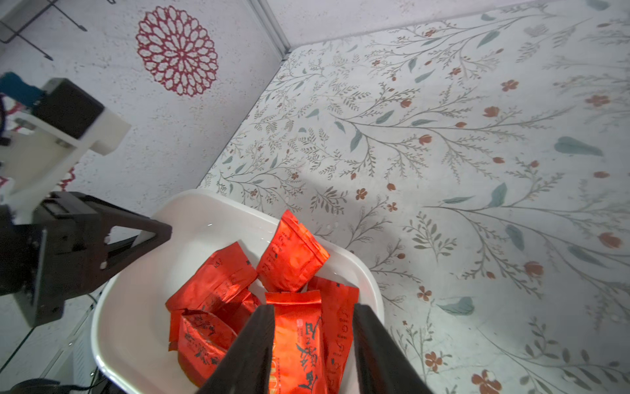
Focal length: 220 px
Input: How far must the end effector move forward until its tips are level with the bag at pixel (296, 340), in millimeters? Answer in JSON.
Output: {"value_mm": 51}
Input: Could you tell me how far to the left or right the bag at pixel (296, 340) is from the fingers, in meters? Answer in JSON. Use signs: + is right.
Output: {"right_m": -0.015}
